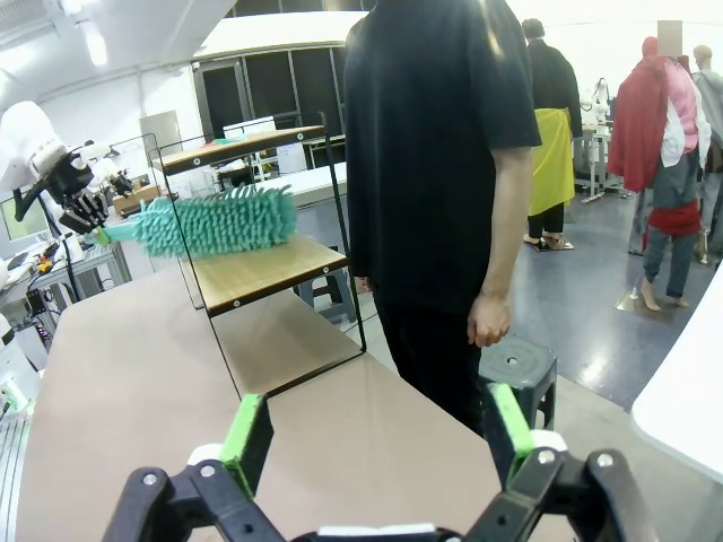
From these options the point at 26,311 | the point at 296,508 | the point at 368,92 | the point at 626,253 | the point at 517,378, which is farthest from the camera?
the point at 626,253

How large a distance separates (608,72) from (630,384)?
4690mm

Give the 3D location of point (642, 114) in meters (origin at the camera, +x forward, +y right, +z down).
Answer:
(1.544, 1.381, -0.817)

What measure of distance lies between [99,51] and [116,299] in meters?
3.961

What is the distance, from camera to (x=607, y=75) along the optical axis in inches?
164.17

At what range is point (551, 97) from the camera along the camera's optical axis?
233.0cm

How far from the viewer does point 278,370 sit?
0.617 m

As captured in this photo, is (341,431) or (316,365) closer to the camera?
(341,431)

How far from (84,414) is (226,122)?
6.299 m

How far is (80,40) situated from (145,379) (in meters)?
3.825

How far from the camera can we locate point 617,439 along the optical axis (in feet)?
3.866

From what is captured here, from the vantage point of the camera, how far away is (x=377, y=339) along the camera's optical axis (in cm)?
224.3

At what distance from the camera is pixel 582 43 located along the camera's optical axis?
4238mm

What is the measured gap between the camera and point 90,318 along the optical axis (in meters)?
0.904

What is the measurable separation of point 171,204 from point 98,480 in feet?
1.481

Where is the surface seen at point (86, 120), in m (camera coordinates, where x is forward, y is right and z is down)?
(4.498, -3.898, -2.267)

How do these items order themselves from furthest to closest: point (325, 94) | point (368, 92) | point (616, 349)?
point (325, 94), point (616, 349), point (368, 92)

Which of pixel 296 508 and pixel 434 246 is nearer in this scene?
pixel 296 508

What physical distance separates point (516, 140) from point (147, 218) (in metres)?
0.607

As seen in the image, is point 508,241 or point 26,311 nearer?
point 508,241

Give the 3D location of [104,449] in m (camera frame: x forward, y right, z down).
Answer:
(0.470, -0.373, 0.246)

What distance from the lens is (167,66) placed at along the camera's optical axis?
4.976 metres

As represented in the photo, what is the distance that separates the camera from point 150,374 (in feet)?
2.107
